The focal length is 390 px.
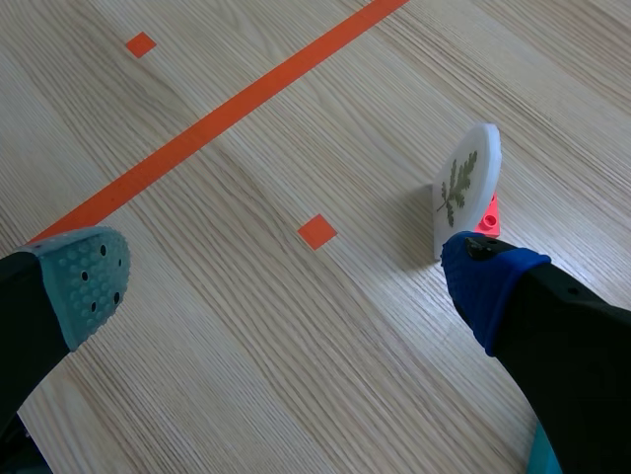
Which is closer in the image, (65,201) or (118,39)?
(65,201)

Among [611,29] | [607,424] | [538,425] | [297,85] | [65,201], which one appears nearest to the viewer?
[607,424]

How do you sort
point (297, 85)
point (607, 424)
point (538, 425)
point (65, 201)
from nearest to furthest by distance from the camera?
point (607, 424), point (538, 425), point (65, 201), point (297, 85)

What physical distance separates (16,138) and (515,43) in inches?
16.07

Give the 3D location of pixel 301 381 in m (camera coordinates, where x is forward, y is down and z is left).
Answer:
(0.236, 0.090, 0.012)

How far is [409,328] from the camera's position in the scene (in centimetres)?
24.7

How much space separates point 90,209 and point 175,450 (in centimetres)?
17.0

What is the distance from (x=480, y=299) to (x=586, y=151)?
26.7 centimetres

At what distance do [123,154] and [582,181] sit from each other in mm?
341

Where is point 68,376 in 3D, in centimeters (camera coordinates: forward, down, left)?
(23.4, 8.7, 15.5)

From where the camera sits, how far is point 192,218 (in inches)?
10.58

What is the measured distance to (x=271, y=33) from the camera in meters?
0.325

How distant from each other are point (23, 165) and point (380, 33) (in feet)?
0.981

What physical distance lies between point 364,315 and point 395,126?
14.6 centimetres

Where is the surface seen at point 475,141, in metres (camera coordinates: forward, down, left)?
(0.199, -0.048, -0.080)

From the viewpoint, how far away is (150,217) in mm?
268

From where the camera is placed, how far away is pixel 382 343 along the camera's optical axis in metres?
0.244

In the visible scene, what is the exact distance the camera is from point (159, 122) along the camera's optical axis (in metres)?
0.294

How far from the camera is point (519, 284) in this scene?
0.281 feet

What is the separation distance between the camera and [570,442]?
7.0cm

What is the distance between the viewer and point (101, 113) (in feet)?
0.970

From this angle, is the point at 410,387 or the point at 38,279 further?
the point at 410,387

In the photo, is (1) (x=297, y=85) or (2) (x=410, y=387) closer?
(2) (x=410, y=387)
